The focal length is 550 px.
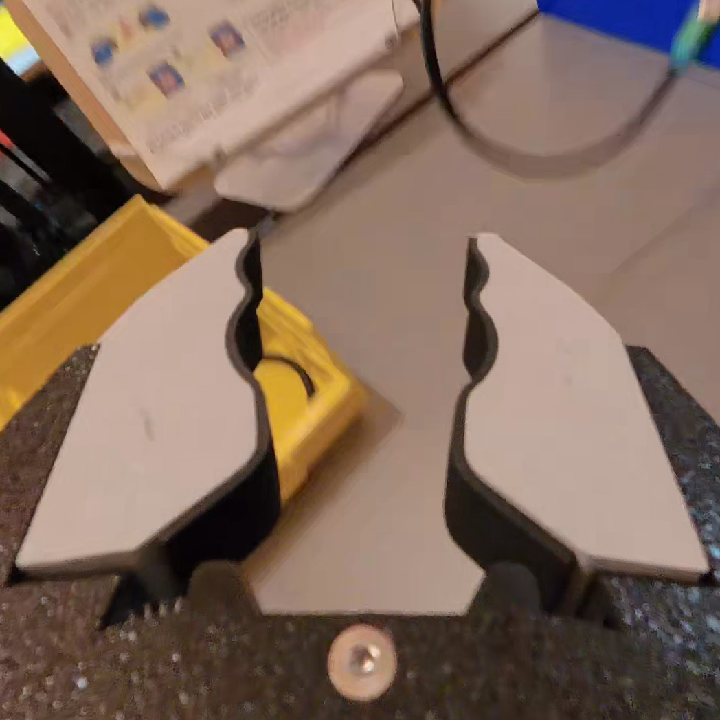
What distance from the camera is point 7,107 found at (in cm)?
70.8

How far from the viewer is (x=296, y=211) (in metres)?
0.56

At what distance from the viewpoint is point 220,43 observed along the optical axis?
45.5 cm

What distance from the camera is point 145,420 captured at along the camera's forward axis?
0.261ft

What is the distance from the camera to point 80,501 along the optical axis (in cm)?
7.0

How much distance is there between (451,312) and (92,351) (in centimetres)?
34.7

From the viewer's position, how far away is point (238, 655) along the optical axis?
54 mm

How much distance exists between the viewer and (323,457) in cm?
40.0

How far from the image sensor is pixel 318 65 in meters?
0.47

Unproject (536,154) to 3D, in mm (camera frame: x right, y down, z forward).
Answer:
(156, -182, 463)

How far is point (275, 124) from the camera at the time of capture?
479 mm

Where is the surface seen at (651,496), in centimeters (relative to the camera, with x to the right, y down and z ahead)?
(3.6, 1.6, 7.0)

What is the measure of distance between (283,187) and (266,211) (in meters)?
0.03

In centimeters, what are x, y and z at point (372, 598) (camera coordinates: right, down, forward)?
(0.7, 13.2, 33.9)
